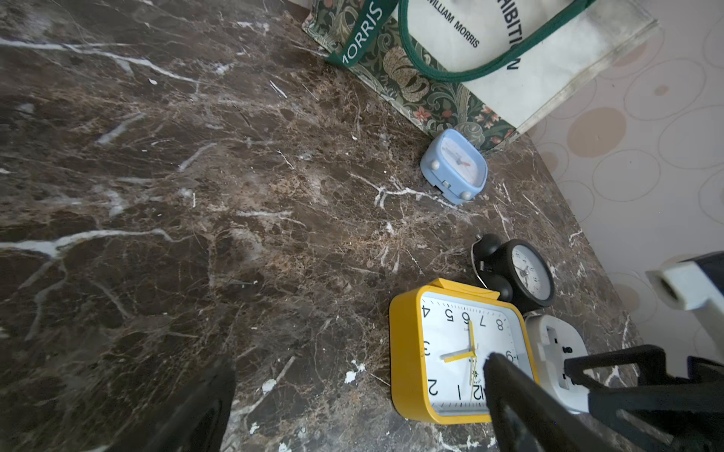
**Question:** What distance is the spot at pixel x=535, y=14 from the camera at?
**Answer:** Roughly 25.9 cm.

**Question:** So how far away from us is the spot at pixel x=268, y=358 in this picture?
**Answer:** Roughly 18.4 cm.

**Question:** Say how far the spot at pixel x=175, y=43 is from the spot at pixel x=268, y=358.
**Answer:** Roughly 30.2 cm.

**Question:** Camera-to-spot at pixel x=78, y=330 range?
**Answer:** Roughly 14.6 cm.

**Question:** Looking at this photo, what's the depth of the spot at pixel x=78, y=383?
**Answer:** Roughly 13.8 cm.

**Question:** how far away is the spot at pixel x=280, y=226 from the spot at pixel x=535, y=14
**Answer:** Roughly 32.6 cm.

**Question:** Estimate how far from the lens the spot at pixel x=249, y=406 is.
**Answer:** Roughly 16.8 cm.

